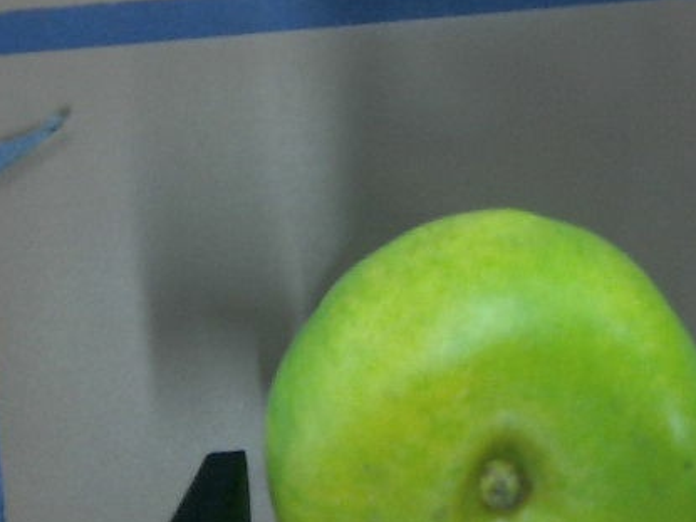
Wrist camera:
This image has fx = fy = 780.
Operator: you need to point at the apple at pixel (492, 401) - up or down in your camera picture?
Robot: Move the hand up.
